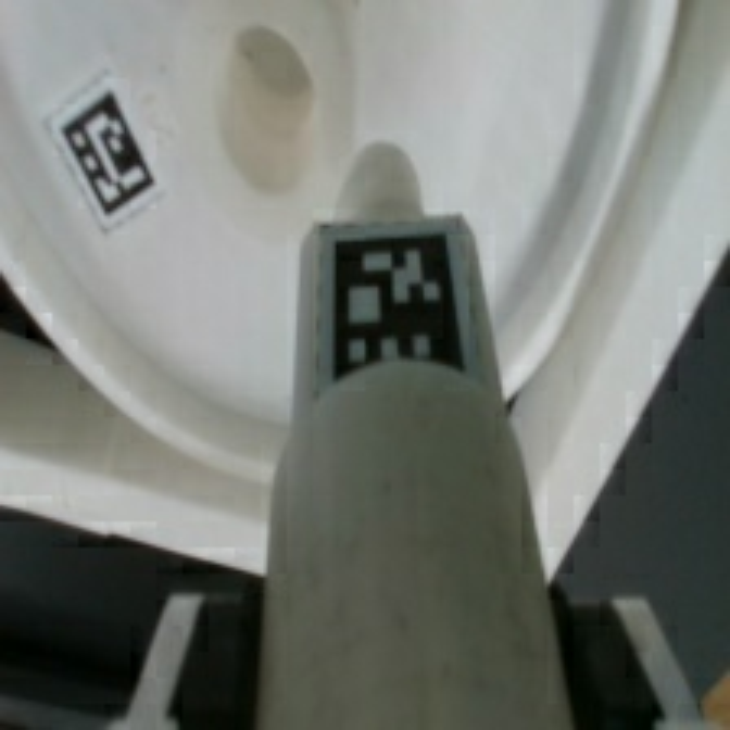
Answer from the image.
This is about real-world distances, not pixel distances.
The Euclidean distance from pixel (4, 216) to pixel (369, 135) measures 4.4 in.
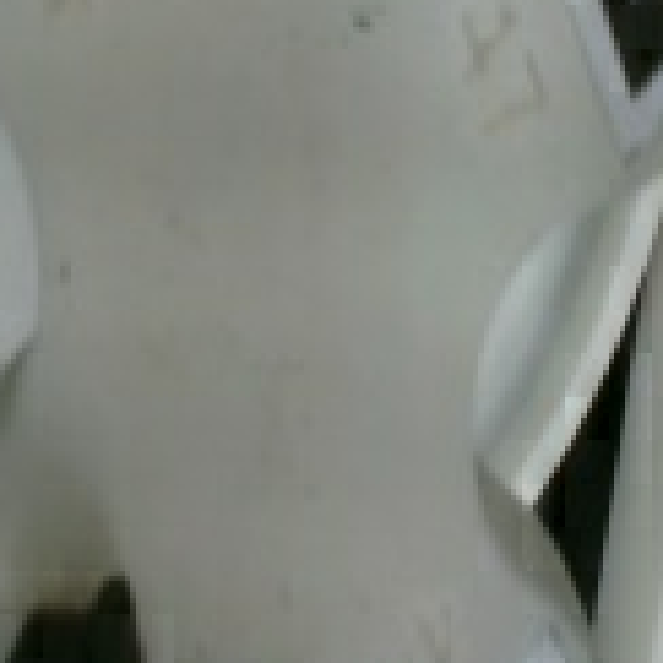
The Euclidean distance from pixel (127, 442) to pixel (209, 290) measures 0.5 in.
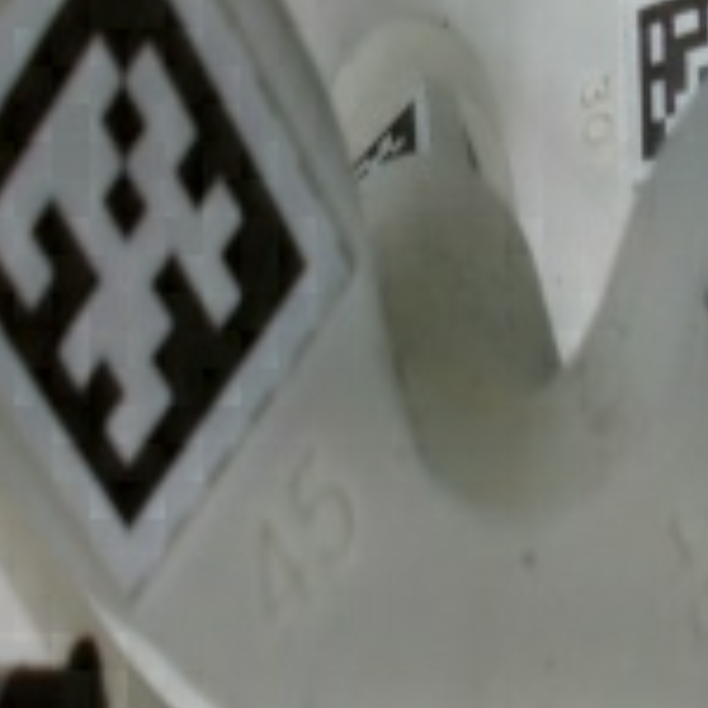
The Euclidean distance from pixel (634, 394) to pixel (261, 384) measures 1.3 in.
